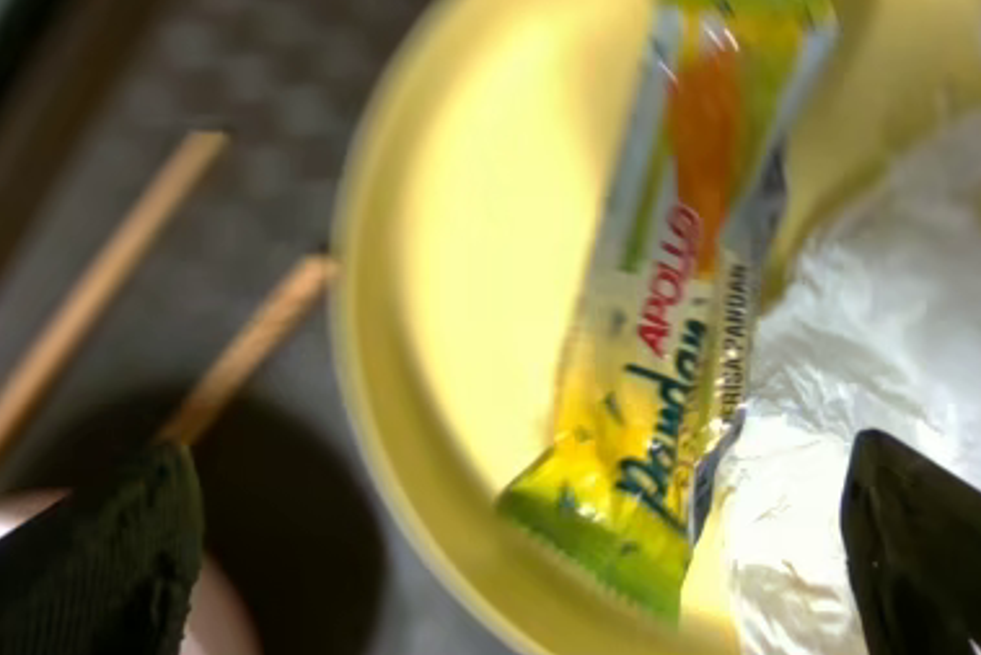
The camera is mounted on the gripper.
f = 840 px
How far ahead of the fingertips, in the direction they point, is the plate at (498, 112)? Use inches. 4.8
